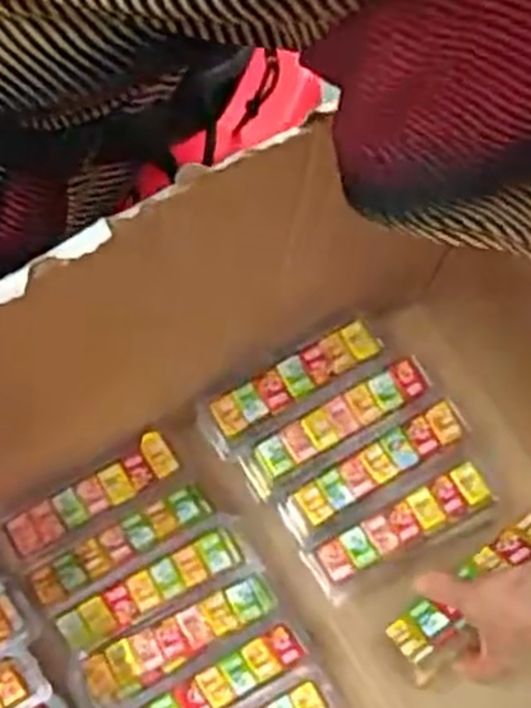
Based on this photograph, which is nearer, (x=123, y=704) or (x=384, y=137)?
(x=384, y=137)

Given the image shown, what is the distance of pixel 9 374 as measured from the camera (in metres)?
0.467

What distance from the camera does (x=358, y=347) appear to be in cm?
60.6

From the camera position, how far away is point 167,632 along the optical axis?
0.531m

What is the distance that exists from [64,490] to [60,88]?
335mm

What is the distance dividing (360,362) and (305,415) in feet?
0.169

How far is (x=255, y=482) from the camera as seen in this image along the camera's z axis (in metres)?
0.591

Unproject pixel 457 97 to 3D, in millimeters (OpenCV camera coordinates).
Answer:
(49, -65, 251)

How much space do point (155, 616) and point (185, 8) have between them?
1.279 ft

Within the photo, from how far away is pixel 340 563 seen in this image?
0.553 m

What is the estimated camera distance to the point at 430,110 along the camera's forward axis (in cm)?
25.7

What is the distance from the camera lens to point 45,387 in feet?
1.596

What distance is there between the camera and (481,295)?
60.9 cm

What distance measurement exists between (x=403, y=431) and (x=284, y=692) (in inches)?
7.42

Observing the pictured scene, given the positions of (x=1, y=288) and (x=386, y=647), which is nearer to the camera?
(x=1, y=288)

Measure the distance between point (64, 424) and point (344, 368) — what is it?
0.634 ft

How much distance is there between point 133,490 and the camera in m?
0.562

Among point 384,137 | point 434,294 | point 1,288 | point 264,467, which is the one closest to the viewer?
point 384,137

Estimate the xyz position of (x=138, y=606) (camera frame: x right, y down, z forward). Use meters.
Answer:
(-0.081, 0.162, 0.536)

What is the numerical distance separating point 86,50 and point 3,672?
1.291ft

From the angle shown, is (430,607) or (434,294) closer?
(430,607)

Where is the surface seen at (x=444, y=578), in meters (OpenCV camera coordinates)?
(0.108, 0.136, 0.525)

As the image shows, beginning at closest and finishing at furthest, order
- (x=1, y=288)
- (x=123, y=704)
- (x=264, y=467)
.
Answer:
(x=1, y=288)
(x=123, y=704)
(x=264, y=467)
